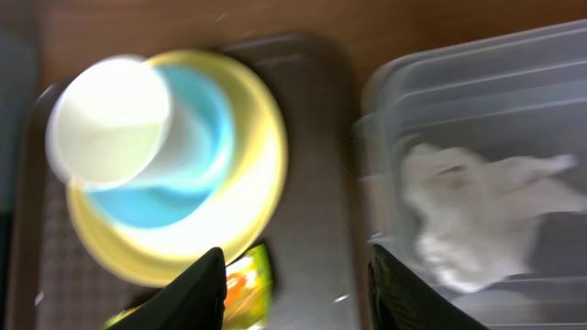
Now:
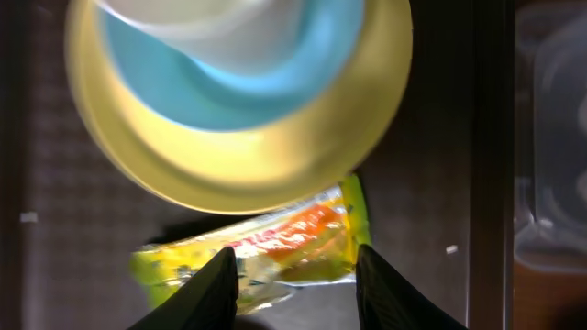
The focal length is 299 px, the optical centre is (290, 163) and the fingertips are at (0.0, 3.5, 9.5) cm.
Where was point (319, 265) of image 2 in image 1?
[238, 318]
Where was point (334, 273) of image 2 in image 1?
[247, 323]
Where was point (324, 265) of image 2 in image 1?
[241, 318]
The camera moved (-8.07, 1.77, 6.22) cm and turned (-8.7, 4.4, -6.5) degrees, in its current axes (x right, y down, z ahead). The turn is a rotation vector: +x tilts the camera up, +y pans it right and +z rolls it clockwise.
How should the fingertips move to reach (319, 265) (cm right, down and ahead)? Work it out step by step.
In image 1: (238, 318)
Lens distortion: small
Corrected for the turn = (238, 318) rotated by (8.7, -4.4, 6.5) degrees = (204, 259)
Disparity in x = 204 - 319 = -115 px
Pixels from centre = 204 - 290 = -86 px
Depth = (focal length * move right - pixels from centre * move ahead) / disparity = (299 * (-8.07) - (-86) * 6.22) / (-115) = (-2412.93 - (-534.92)) / (-115) = -1878.01 / (-115) = 16.3 cm
Right of the camera = (x - centre x) * depth / focal length = (319 - 290) * 16.3 / 299 = 1.6 cm
Down from the camera = (y - centre y) * depth / focal length = (265 - 163) * 16.3 / 299 = 5.6 cm
From the fingertips = (right, down, depth) - fingertips = (1.6, 5.6, 16.3) - (0.0, 3.5, 9.5) = (1.6, 2.1, 6.8) cm
Between the fingers? no
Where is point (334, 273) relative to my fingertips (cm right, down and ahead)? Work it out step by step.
In image 1: (247, 323)
Lens distortion: small
Corrected for the turn = (247, 323) rotated by (8.7, -4.4, 6.5) degrees = (212, 264)
Disparity in x = 212 - 334 = -122 px
Pixels from centre = 212 - 290 = -78 px
Depth = (focal length * move right - pixels from centre * move ahead) / disparity = (299 * (-8.07) - (-78) * 6.22) / (-122) = (-2412.93 - (-485.16)) / (-122) = -1927.77 / (-122) = 15.8 cm
Right of the camera = (x - centre x) * depth / focal length = (334 - 290) * 15.8 / 299 = 2.3 cm
Down from the camera = (y - centre y) * depth / focal length = (273 - 163) * 15.8 / 299 = 5.8 cm
From the fingertips = (right, down, depth) - fingertips = (2.3, 5.8, 15.8) - (0.0, 3.5, 9.5) = (2.3, 2.3, 6.3) cm
Between the fingers? no
